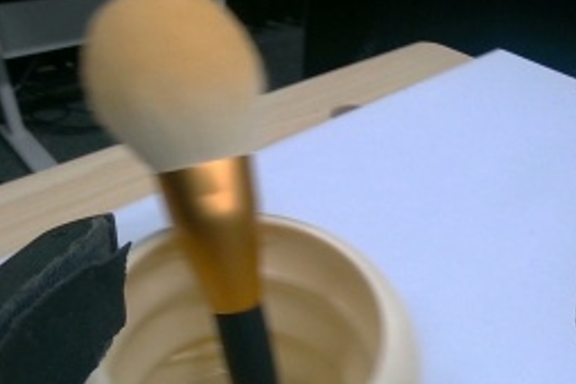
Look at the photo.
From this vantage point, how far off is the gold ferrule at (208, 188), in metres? 0.142 metres
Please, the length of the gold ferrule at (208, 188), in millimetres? 46 millimetres
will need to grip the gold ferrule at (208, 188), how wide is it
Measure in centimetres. 2.2 centimetres
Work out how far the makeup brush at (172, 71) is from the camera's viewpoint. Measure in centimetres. 13.1 centimetres
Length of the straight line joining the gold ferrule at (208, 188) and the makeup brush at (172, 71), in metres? 0.034 metres
